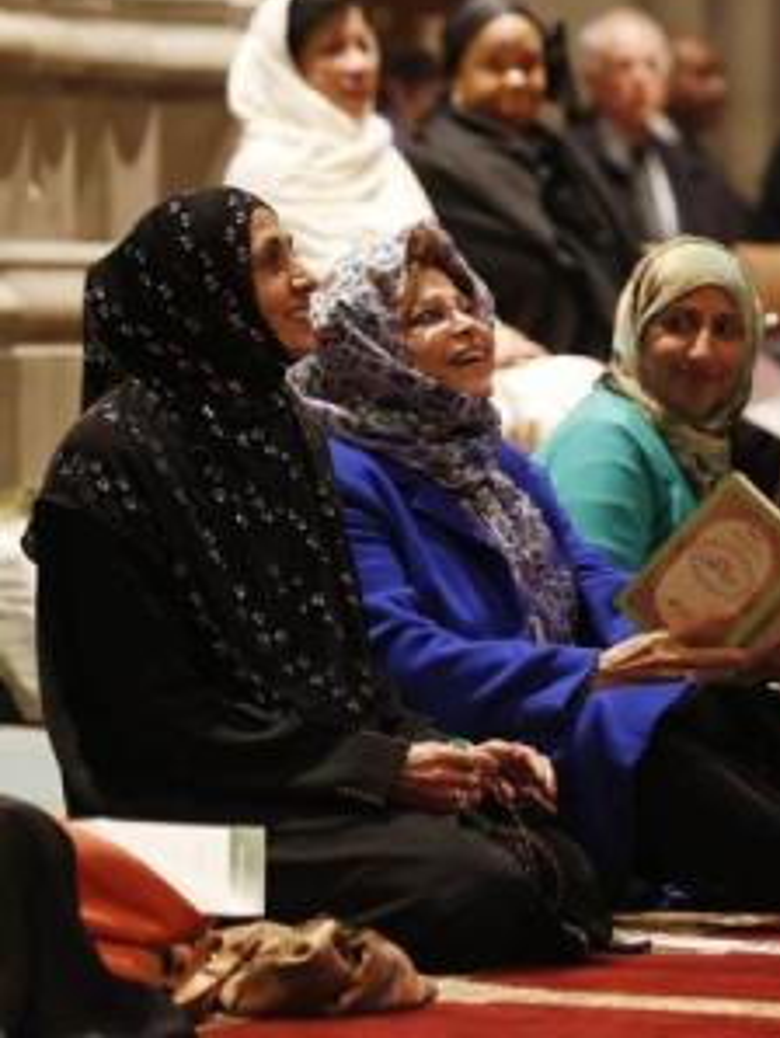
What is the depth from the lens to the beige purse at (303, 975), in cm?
1264.4
